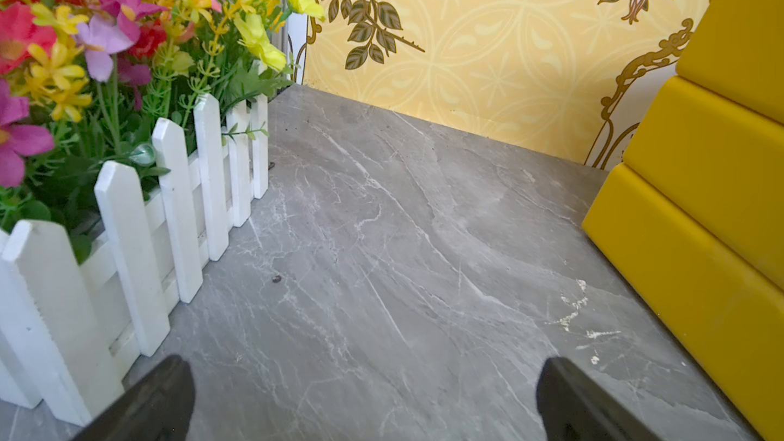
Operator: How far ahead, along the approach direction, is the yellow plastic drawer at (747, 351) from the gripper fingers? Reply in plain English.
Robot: Approximately 9.0 centimeters.
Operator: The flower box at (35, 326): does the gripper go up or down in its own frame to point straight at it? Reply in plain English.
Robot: In the end effector's frame, pointing straight at the flower box at (35, 326) requires the gripper to move down.
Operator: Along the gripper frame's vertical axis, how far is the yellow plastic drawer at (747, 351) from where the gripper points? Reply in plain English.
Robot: The up/down move of the end effector in its own frame that lines it up with the yellow plastic drawer at (747, 351) is 10.6 centimeters down.
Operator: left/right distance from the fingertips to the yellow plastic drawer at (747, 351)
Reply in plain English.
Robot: Roughly 23.8 centimeters to the right for the yellow plastic drawer at (747, 351).
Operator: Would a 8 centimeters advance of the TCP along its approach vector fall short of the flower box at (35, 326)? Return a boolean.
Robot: False
